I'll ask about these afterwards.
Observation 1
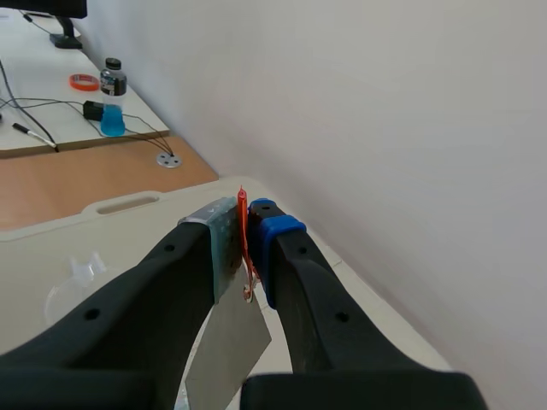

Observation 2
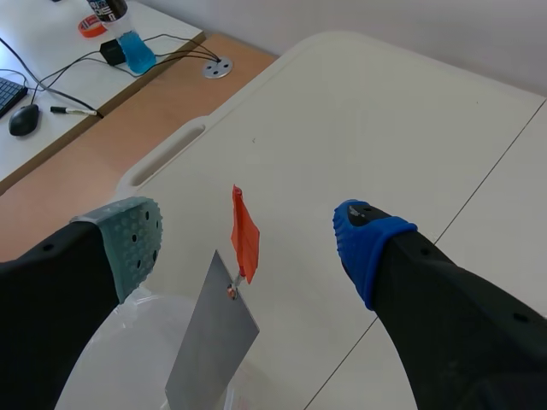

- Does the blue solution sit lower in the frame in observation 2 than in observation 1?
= no
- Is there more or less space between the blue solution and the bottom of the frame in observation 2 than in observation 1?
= more
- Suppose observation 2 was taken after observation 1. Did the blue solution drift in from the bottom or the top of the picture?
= the bottom
